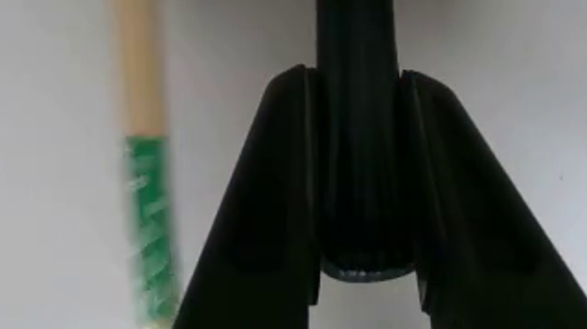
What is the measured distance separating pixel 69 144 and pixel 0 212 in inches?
1.64

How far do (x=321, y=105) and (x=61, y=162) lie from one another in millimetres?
131

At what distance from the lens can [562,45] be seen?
0.18m

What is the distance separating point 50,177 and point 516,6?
16.9 cm

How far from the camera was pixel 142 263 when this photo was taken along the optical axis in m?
0.22

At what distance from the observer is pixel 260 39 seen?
0.628 ft

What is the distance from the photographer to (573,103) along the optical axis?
0.597 feet

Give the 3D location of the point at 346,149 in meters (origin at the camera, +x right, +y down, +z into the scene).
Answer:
(0.010, -0.003, 0.117)

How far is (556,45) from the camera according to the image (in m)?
0.18

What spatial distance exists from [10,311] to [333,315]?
12.8cm

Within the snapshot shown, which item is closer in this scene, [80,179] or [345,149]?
[345,149]

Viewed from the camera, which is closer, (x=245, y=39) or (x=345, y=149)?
(x=345, y=149)

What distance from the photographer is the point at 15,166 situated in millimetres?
220

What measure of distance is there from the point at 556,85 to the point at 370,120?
0.09 metres

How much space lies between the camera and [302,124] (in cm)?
11.3

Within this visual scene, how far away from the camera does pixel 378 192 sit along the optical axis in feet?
0.37

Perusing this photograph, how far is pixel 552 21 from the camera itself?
176 mm

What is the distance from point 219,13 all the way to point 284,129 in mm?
94

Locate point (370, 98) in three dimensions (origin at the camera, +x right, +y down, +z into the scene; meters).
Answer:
(0.015, -0.013, 0.118)

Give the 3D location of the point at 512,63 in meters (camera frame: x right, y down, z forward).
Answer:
(0.068, -0.031, 0.181)
